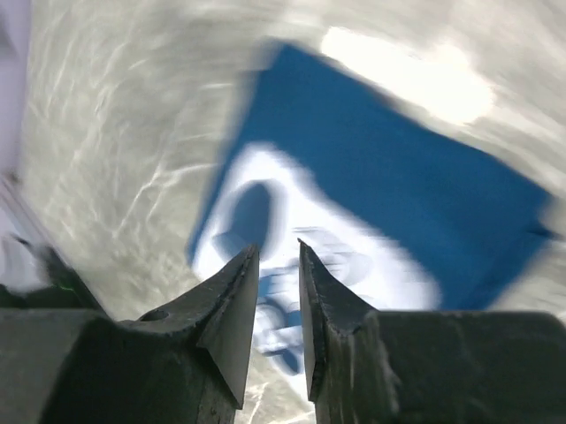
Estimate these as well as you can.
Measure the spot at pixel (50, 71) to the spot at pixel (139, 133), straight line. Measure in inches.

9.4

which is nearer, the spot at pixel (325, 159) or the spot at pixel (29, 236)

spot at pixel (325, 159)

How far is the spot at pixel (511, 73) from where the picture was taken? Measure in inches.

7.1

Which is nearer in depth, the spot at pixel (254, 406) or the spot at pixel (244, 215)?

spot at pixel (244, 215)

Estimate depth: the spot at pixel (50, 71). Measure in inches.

19.5

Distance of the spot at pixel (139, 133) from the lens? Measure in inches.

15.2

